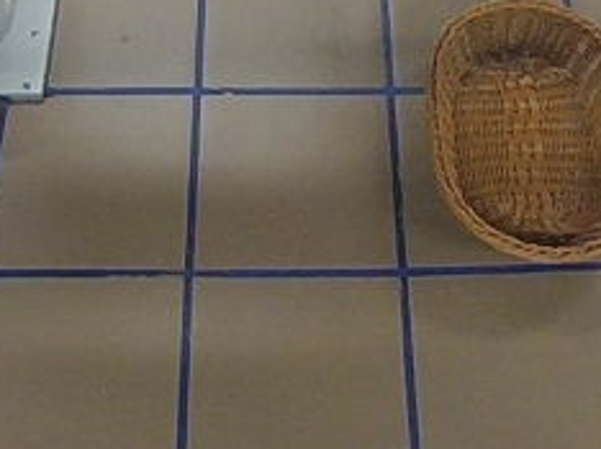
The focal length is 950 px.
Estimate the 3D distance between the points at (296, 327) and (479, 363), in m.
0.198
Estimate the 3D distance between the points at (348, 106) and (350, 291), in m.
0.242
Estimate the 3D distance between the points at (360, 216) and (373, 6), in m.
0.309
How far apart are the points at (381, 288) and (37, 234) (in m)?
0.398
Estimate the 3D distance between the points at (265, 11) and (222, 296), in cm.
39.7
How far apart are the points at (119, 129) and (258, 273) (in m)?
0.255
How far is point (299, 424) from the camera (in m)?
0.980
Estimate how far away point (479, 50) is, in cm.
118.2
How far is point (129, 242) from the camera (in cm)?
108.4
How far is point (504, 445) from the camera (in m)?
0.968
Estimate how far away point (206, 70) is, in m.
1.199
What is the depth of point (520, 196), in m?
1.088
